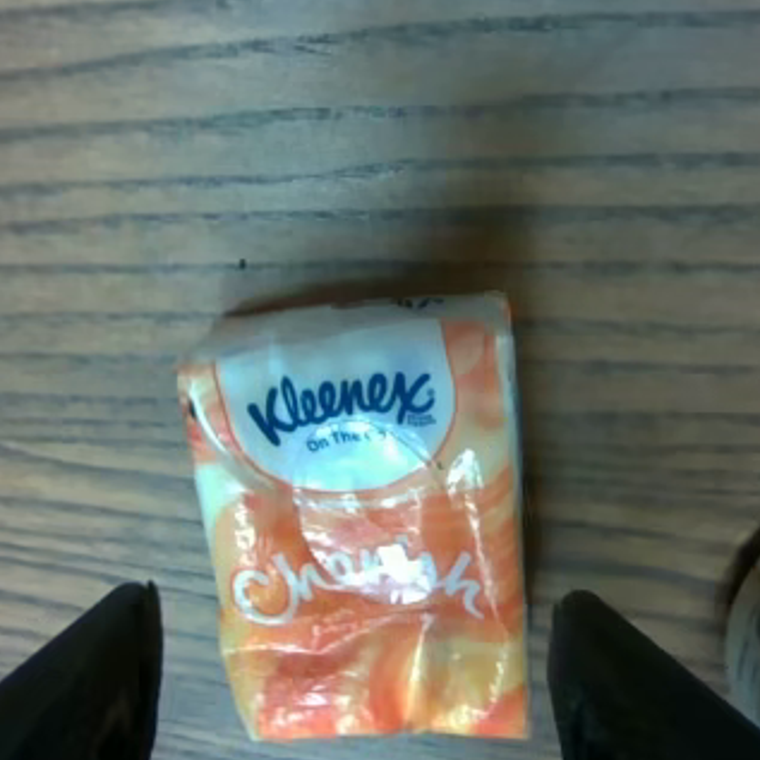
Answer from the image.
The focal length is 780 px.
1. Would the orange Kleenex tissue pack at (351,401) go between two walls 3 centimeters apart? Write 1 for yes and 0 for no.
0
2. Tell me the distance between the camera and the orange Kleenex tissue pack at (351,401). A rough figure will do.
The depth is 12 centimeters.
